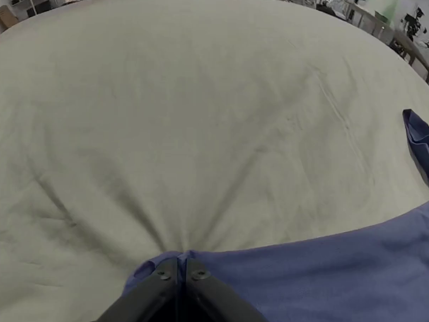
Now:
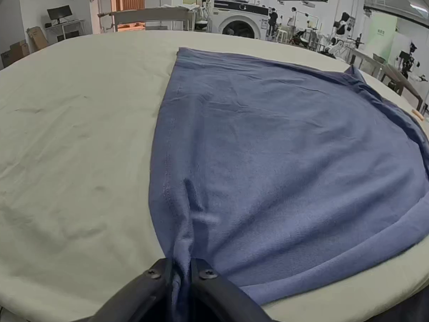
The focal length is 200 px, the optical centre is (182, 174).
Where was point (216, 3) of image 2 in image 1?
out of view
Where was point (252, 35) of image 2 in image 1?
out of view
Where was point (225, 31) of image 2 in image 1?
out of view
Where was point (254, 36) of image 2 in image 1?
out of view
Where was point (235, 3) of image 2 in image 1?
out of view
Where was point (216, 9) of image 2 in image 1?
out of view
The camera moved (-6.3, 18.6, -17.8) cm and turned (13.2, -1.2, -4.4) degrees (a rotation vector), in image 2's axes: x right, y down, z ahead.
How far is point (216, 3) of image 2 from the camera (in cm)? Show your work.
In image 1: out of view, so can't triangulate
Estimated depth ~ 150.3 cm
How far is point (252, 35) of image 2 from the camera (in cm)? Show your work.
In image 1: out of view, so can't triangulate
Estimated depth ~ 173.7 cm
